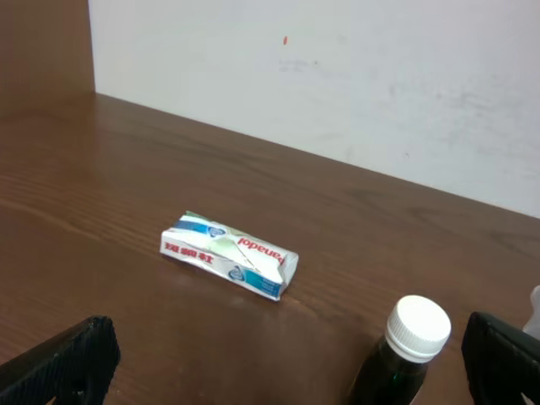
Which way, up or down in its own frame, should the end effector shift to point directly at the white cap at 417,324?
down
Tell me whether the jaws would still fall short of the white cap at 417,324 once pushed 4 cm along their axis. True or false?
true
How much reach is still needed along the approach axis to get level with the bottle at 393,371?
approximately 2.4 in
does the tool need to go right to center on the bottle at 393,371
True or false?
true
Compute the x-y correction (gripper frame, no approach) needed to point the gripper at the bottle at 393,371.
right: 2.3 in, then down: 3.6 in
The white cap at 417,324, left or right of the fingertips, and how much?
right: 2.7 in
